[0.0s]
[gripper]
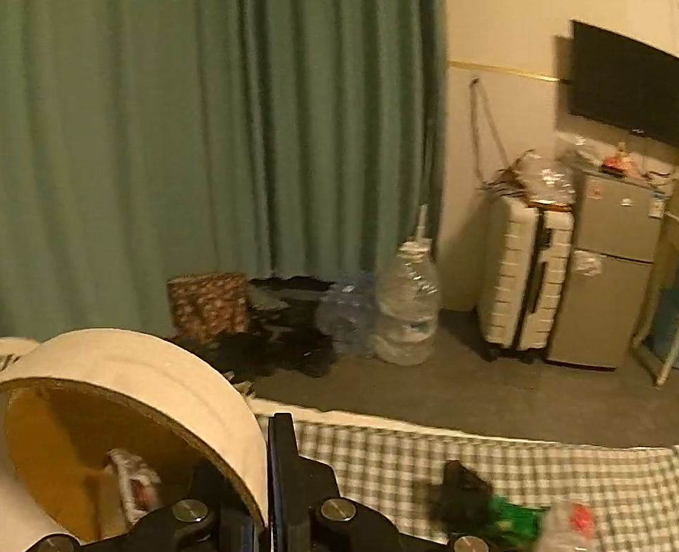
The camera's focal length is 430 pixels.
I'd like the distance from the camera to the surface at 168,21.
about 4.0 feet
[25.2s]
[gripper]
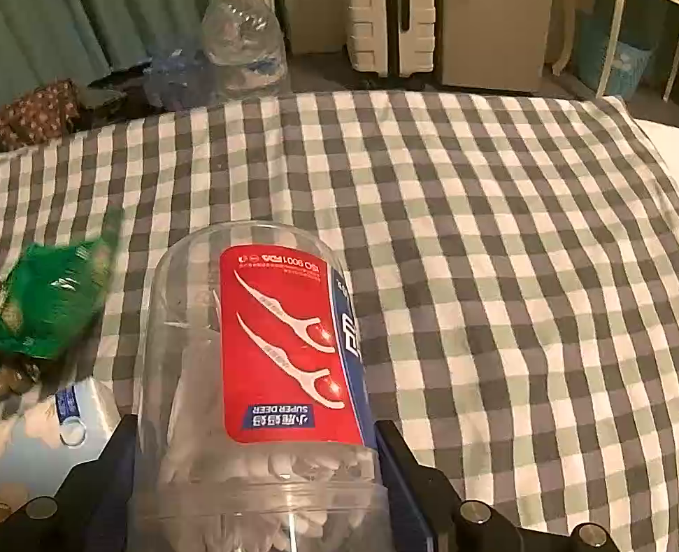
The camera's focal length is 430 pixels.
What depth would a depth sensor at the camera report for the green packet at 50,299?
about 0.4 feet
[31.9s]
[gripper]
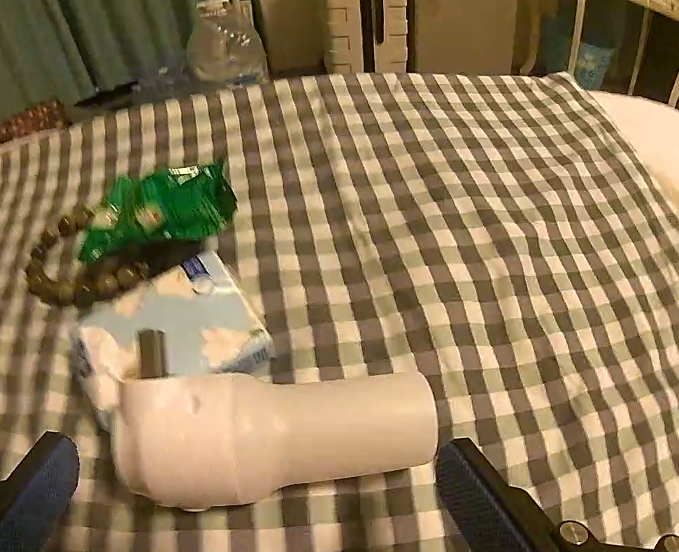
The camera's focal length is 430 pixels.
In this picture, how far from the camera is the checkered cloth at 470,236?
about 0.7 feet
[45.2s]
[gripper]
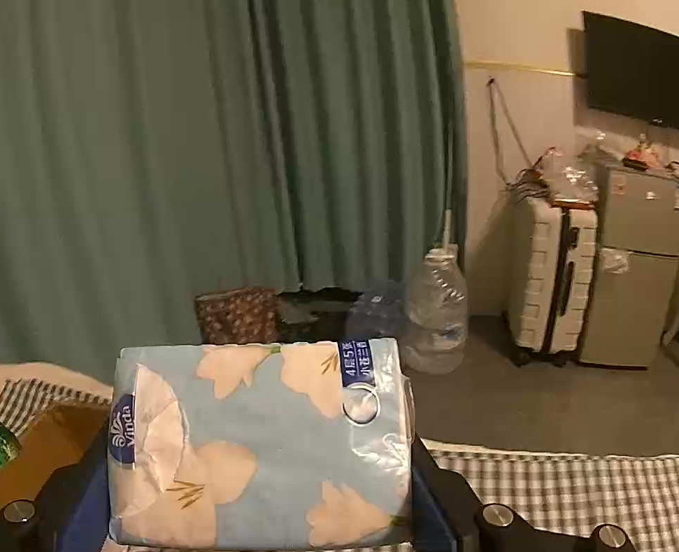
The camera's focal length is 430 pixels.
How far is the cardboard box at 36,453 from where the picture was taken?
about 1.0 feet
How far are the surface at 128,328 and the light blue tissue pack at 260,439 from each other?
about 3.8 feet
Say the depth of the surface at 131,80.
about 3.5 feet
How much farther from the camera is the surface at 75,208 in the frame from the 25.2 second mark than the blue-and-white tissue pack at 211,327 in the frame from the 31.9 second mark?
0.1 feet
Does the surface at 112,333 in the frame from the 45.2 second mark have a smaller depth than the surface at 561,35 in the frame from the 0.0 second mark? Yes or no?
yes
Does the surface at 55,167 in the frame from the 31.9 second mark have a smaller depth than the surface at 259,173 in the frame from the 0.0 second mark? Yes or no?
yes
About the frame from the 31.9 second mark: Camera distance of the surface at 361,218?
about 0.7 feet
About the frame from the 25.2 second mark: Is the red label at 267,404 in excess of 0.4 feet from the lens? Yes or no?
no
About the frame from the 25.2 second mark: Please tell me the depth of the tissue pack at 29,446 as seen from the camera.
about 0.3 feet
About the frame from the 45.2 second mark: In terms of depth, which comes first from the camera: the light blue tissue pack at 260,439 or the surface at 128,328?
the light blue tissue pack at 260,439
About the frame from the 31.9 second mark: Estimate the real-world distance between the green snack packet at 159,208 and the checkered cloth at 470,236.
about 0.5 feet
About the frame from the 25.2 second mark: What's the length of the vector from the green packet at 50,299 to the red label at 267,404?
about 0.3 feet
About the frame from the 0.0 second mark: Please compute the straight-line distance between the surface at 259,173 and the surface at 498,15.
about 4.4 feet
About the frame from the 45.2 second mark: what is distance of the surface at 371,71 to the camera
about 5.8 feet
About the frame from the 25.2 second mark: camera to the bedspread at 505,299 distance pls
about 0.5 feet
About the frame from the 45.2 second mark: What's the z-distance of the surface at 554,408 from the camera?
about 4.5 feet
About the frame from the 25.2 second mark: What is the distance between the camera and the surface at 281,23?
about 5.0 feet
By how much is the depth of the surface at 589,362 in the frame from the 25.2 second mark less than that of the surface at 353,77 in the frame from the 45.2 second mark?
5.4 feet
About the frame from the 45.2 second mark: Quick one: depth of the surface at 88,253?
about 3.0 feet
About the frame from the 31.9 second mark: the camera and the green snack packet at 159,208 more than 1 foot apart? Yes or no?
no
